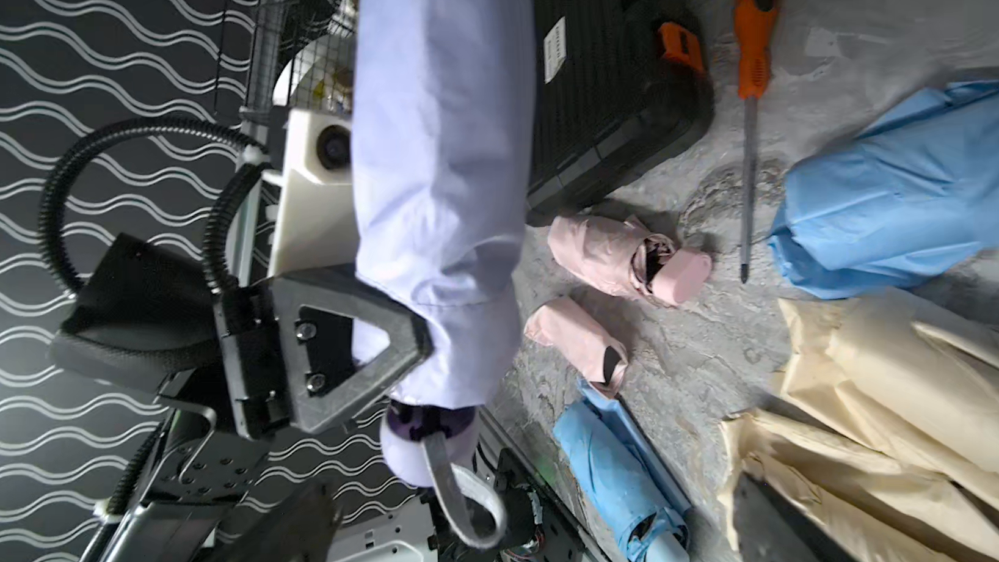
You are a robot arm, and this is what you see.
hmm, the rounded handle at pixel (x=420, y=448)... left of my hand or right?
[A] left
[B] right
A
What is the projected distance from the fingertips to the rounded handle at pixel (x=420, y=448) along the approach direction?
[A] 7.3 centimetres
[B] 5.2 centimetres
B
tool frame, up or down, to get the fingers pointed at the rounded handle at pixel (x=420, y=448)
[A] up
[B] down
B
